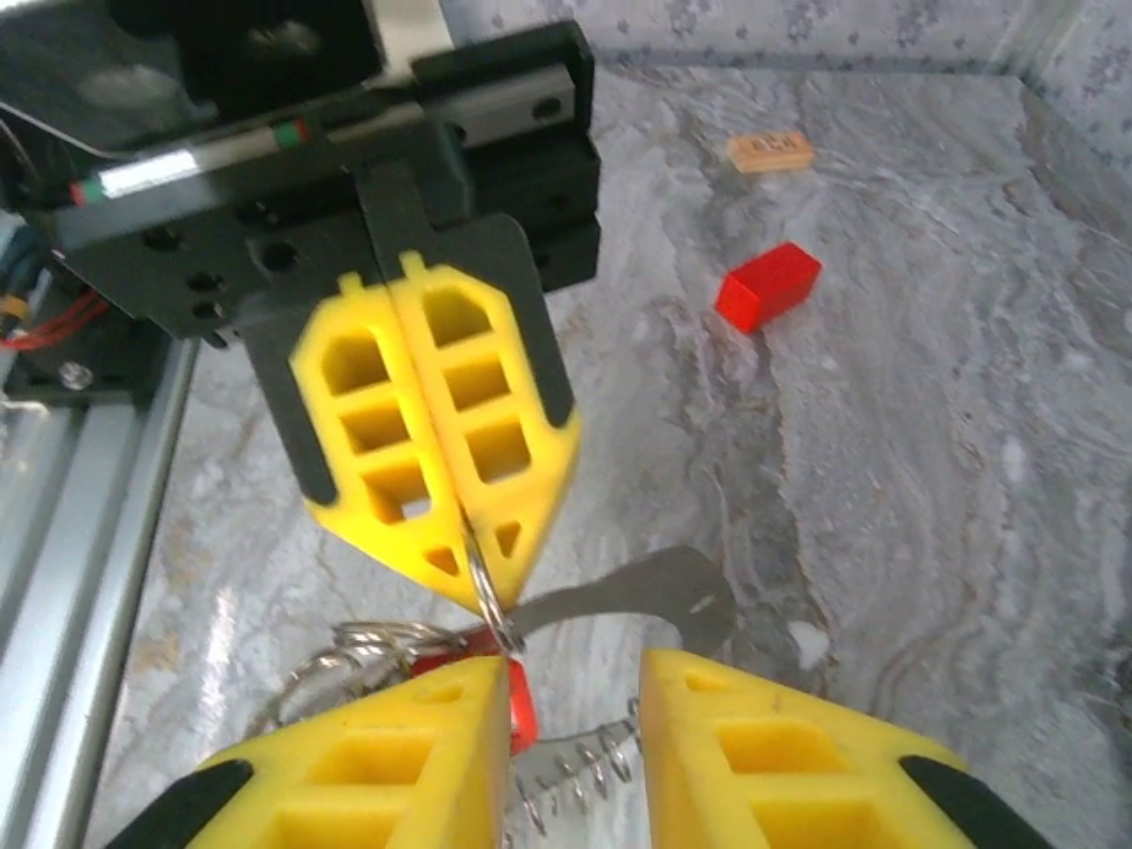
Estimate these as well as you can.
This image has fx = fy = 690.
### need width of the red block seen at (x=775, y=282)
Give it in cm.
Looks like 3.6 centimeters.

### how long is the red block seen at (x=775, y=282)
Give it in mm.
I'd put the red block seen at (x=775, y=282) at 67 millimeters.

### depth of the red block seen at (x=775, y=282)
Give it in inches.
Depth: 16.3 inches.

